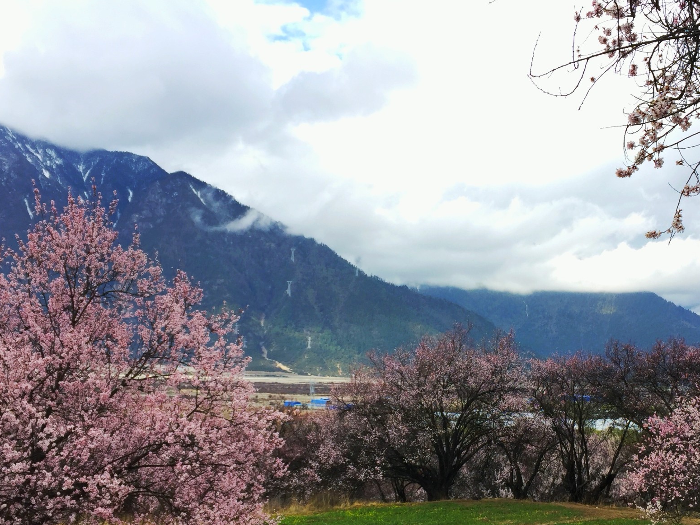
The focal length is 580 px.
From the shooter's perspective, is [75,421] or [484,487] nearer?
[75,421]

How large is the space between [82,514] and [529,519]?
84.3 feet

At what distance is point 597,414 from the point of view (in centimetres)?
3890

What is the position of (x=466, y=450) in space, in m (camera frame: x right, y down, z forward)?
(7.30, 11.74, 36.39)

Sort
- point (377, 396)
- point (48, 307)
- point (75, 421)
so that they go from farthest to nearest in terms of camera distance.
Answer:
1. point (377, 396)
2. point (48, 307)
3. point (75, 421)

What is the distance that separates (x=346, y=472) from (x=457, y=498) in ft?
24.3

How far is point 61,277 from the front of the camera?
11381 millimetres

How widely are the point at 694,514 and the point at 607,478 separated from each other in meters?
19.4

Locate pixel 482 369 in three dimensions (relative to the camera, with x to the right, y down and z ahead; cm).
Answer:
(798, 641, 3482)

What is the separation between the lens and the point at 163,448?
9357 millimetres

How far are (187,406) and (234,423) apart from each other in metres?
0.90

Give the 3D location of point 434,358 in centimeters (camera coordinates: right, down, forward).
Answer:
(522, 595, 3605)

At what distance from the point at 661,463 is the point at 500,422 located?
15.7m

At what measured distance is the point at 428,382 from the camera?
35.2 meters

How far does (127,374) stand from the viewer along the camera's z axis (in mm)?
10556

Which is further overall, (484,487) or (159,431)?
(484,487)

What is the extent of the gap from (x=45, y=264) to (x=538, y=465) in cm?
3592

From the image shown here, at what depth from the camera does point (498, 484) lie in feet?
140

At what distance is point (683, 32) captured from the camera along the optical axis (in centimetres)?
333

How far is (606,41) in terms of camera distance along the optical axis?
388cm

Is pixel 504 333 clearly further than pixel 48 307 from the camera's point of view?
Yes

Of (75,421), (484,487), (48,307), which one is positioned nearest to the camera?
(75,421)

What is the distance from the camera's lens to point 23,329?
1093 cm
